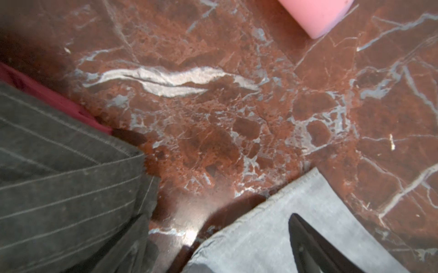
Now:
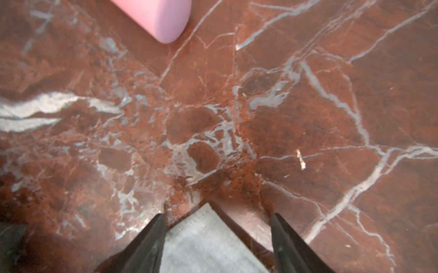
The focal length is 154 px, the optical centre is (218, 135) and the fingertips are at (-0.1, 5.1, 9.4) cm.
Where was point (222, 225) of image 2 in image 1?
[327, 185]
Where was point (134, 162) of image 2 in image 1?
[262, 132]
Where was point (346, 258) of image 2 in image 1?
[415, 225]
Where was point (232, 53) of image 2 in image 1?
[353, 53]
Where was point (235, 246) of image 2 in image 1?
[336, 202]
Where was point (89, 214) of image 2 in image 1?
[215, 174]
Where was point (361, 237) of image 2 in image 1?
[428, 209]
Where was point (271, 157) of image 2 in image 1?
[370, 138]
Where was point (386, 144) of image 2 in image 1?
out of view
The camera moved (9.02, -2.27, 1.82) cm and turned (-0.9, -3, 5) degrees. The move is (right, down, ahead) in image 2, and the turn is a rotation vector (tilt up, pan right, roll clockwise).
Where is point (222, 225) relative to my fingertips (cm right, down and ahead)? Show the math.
Same point in image 1: (327, 185)
Lens distortion: small
With the camera's turn undone = (327, 185) rotated by (0.9, 3, -5) degrees = (343, 174)
Shift in x = 343 - 222 = 121 px
Pixels from centre = 343 - 218 = 125 px
Depth = (focal length * move right - pixels from centre * move ahead) / shift = (154 * 9.02 - 125 * 1.82) / 121 = (1389.08 - 227.5) / 121 = 1161.58 / 121 = 9.6 cm
Right of the camera ~ 0.3 cm
Down from the camera ~ 5.2 cm
Offset = (right, down, depth) - fingertips = (0.3, 5.2, 9.6) - (-0.1, 5.1, 9.4) = (0.4, 0.1, 0.2) cm
Would the fingertips close on that exact spot? yes
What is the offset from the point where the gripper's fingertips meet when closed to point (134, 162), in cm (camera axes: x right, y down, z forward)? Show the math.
Same point in image 1: (262, 132)
Lens distortion: small
With the camera's turn undone = (262, 132) rotated by (0.9, 3, -5) degrees = (270, 125)
Shift in x = 270 - 134 = 136 px
Pixels from centre = 270 - 218 = 52 px
Depth = (focal length * move right - pixels from centre * move ahead) / shift = (154 * 9.02 - 52 * 1.82) / 136 = (1389.08 - 94.64) / 136 = 1294.44 / 136 = 9.5 cm
Right of the camera = (x - centre x) * depth / focal length = (134 - 218) * 9.5 / 154 = -5.2 cm
Down from the camera = (y - centre y) * depth / focal length = (162 - 135) * 9.5 / 154 = 1.7 cm
Offset = (right, down, depth) - fingertips = (-5.2, 1.7, 9.5) - (-0.1, 5.1, 9.4) = (-5.1, -3.4, 0.1) cm
Would the fingertips close on that exact spot? no
